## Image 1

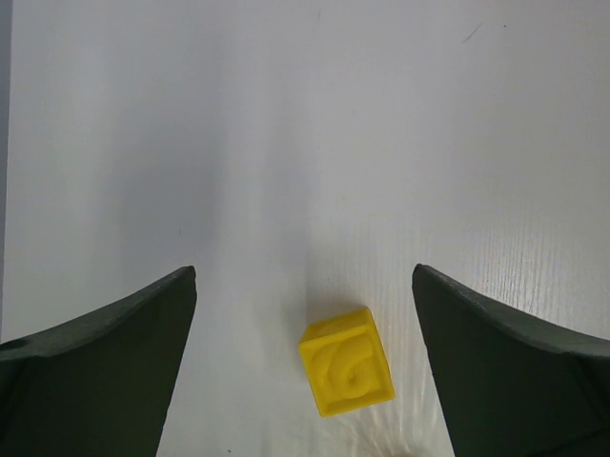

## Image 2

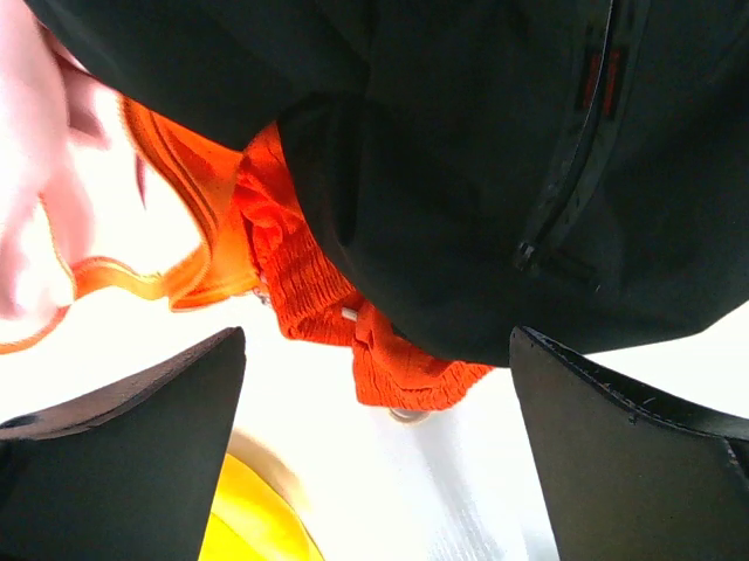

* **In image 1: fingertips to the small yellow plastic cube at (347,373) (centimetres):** 13.4
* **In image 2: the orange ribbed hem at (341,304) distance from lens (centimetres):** 26.2
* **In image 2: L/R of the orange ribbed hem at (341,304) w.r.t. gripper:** left
